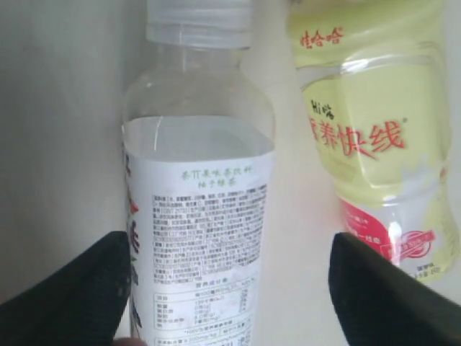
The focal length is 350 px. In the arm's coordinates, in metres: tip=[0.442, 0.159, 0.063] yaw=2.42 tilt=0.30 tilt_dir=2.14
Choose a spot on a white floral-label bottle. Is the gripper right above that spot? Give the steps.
White floral-label bottle: pixel (198, 217)
Spot straight below the gripper: (212, 220)
Gap right in the picture ≈ -0.006 m
Gap up in the picture ≈ 0.003 m
Picture right, in the arm's axes = (cos(yaw), sin(yaw)) = (cos(2.42), sin(2.42)) = (-0.751, 0.661)
Picture up, in the arm's axes = (-sin(yaw), cos(yaw)) = (-0.661, -0.751)
Move = gap right × picture right + gap up × picture up = -0.006 × (-0.751, 0.661) + 0.003 × (-0.661, -0.751) = (0.003, -0.006) m
New position = tip + move = (0.442, 0.159) + (0.003, -0.006) = (0.445, 0.153) m
Distance to move = √(0.003² + (-0.006)²) = 0.007 m
Lined up (within 0.02 m)? 0.007 < 0.02, so yes
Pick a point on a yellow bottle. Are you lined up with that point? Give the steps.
Yellow bottle: pixel (374, 144)
Spot straight below the gripper: (212, 220)
Gap right in the picture ≈ 0.076 m
Gap up in the picture ≈ 0.021 m
Picture right, in the arm's axes = (cos(yaw), sin(yaw)) = (cos(2.42), sin(2.42)) = (-0.751, 0.661)
Picture up, in the arm's axes = (-sin(yaw), cos(yaw)) = (-0.661, -0.751)
Move = gap right × picture right + gap up × picture up = 0.076 × (-0.751, 0.661) + 0.021 × (-0.661, -0.751) = (-0.071, 0.034) m
New position = tip + move = (0.442, 0.159) + (-0.071, 0.034) = (0.371, 0.193) m
Distance to move = √((-0.071)² + 0.034²) = 0.079 m
Lined up (within 0.02 m)? 0.079 ≥ 0.02, so no
